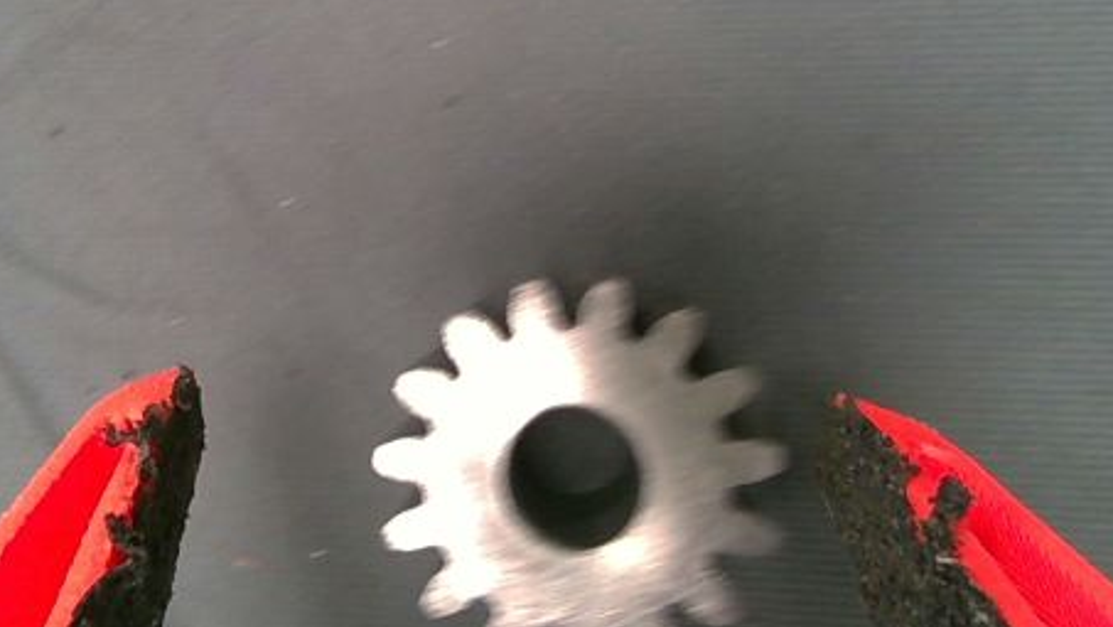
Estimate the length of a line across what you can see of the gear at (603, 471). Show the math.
Actual span ≈ 3.4 cm
Edges: (441, 550), (742, 405)
Apparent span = √((742 - 441)² + (550 - 405)²) = 334 px
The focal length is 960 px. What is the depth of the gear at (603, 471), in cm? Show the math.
Depth = focal length × actual span / apparent span = 960 × 3.4 / 334 = 9.8 cm
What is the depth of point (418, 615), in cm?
12.4
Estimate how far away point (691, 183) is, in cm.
12.3
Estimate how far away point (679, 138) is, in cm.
12.3
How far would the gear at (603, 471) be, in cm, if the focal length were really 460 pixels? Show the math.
Depth = focal length × actual span / apparent span = 460 × 3.4 / 334 = 4.7 cm
